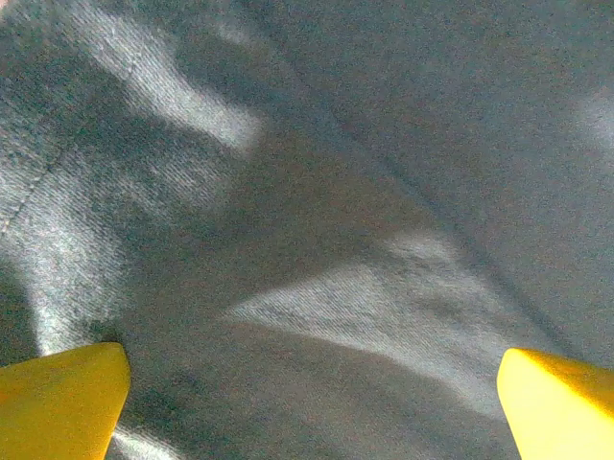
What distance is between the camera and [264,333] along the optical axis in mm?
113

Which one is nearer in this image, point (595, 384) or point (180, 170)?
point (595, 384)

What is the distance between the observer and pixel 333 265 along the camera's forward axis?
0.376 ft

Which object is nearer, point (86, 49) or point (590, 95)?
point (86, 49)

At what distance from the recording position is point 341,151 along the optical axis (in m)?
0.11

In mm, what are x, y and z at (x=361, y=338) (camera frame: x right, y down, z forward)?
(18, 36, 124)

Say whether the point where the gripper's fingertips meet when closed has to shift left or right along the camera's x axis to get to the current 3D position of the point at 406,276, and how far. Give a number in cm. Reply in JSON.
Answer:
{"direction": "right", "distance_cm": 3.2}

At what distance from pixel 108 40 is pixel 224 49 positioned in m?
0.03

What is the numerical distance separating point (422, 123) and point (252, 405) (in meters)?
0.10

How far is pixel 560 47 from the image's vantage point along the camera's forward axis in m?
0.12

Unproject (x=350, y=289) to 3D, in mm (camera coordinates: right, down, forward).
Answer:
(14, 19, 118)

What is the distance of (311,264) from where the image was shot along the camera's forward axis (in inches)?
4.43

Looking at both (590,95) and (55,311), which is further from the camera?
(590,95)

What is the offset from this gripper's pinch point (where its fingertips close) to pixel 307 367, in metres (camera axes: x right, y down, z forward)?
(-0.001, 0.010, 0.027)

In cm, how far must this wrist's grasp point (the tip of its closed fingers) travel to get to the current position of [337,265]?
3.3

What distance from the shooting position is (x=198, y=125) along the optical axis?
95 mm

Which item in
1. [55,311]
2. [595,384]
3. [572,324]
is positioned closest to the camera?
[595,384]

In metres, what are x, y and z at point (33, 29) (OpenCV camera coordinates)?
(-0.060, -0.044, 0.081)

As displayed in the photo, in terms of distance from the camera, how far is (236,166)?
0.10 m

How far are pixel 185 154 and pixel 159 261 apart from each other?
0.096 ft

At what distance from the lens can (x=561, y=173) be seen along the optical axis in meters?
0.13

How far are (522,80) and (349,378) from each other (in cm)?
11.3

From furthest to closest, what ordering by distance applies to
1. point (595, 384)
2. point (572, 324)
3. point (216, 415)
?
point (572, 324) > point (216, 415) > point (595, 384)

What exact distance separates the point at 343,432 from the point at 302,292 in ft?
0.19

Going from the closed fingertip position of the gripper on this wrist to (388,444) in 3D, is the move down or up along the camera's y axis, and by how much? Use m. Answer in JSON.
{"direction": "down", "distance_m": 0.046}

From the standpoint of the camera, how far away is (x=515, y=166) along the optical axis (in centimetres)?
12.6
